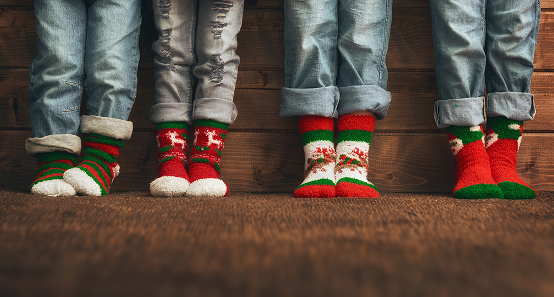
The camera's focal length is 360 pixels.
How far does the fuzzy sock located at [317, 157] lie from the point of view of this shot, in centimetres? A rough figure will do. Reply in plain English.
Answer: The depth of the fuzzy sock located at [317, 157] is 73 cm.
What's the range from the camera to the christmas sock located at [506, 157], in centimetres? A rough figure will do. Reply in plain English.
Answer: The camera is separated from the christmas sock located at [506, 157] by 75 cm.
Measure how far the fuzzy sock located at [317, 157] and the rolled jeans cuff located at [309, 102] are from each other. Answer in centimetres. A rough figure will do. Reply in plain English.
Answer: The estimated distance from the rolled jeans cuff located at [309, 102] to the fuzzy sock located at [317, 157] is 11 cm.
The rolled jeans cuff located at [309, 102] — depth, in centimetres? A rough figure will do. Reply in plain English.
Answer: The depth at the rolled jeans cuff located at [309, 102] is 72 cm.
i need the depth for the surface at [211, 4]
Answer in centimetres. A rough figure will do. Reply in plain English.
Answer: The surface at [211, 4] sits 74 cm from the camera.
